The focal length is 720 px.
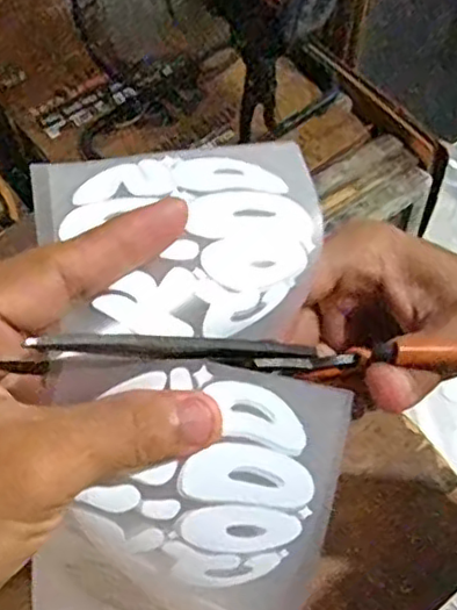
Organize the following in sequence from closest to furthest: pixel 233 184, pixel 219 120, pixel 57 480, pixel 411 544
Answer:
pixel 57 480 < pixel 233 184 < pixel 411 544 < pixel 219 120

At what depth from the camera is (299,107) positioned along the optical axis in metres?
1.260

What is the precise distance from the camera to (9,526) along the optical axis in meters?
0.165

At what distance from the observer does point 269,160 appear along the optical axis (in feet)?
0.833

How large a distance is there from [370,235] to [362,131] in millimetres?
1019

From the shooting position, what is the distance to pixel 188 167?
9.75 inches

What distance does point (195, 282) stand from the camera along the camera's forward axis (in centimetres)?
21.6

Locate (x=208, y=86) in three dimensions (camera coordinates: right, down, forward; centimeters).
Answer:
(-3.3, -32.8, 112.7)

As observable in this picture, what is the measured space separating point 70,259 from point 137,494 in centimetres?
7.3

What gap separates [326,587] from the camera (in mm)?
620

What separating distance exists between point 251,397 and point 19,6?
112.1 centimetres

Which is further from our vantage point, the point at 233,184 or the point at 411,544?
the point at 411,544

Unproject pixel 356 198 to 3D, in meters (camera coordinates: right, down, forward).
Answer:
(0.201, -0.166, 1.176)

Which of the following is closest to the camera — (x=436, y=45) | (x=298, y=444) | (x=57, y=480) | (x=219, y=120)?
(x=57, y=480)

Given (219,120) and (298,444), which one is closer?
(298,444)

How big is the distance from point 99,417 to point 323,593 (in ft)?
1.633

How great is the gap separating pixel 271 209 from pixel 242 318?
3.8 centimetres

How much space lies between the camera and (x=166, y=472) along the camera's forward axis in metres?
0.212

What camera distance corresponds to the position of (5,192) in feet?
3.594

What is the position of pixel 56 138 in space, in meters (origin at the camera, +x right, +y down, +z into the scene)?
(-0.285, -0.270, 1.193)

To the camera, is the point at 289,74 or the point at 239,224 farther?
the point at 289,74

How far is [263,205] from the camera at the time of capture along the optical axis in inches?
9.42

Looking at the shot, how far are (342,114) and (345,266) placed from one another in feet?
3.384
